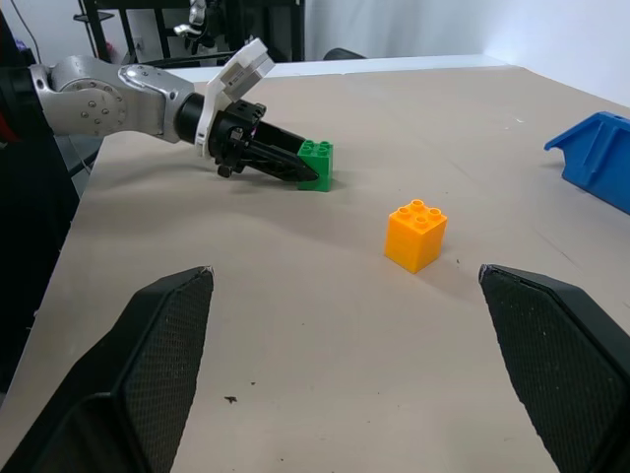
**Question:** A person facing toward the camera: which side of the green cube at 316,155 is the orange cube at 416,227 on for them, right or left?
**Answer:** left

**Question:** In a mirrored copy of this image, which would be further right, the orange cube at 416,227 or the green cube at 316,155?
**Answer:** the green cube

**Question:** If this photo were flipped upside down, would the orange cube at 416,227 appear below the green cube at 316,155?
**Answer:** no

